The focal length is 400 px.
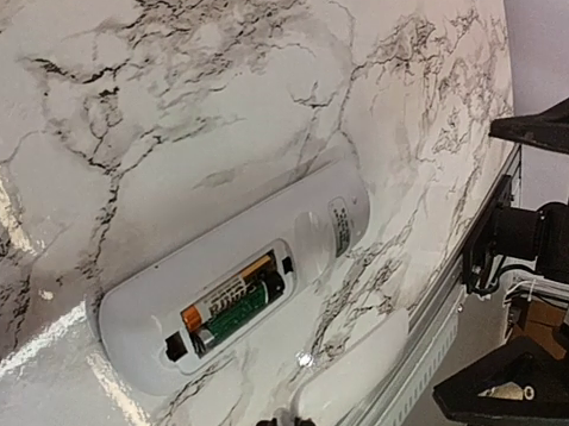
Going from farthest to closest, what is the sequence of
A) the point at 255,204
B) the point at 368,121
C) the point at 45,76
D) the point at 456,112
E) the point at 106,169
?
the point at 456,112 → the point at 368,121 → the point at 255,204 → the point at 106,169 → the point at 45,76

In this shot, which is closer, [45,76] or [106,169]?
[45,76]

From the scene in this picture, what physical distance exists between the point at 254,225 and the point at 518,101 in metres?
0.57

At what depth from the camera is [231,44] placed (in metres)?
0.15

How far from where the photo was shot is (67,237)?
0.366ft

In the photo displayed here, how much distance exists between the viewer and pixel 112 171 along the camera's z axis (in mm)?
120

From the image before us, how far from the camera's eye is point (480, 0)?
1.221 ft

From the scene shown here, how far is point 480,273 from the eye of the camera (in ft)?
1.42

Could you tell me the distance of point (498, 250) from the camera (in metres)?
0.45

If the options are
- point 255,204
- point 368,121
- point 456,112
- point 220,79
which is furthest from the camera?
point 456,112

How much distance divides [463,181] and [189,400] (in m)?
0.33

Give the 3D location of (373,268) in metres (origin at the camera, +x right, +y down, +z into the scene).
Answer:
(0.057, 0.035, 0.253)

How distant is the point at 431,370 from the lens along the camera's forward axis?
0.39m

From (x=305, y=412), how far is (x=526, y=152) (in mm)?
653

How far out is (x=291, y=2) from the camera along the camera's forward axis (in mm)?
167

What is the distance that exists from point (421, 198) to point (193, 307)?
0.22 meters

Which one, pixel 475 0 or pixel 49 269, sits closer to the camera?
pixel 49 269

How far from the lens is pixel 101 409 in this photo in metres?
0.12

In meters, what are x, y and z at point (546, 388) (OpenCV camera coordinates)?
(0.109, 0.071, 0.130)

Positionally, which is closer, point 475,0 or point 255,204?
point 255,204

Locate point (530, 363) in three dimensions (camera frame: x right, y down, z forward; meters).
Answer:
(0.107, 0.064, 0.144)

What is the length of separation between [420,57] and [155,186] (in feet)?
0.73

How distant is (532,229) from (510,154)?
0.17 metres
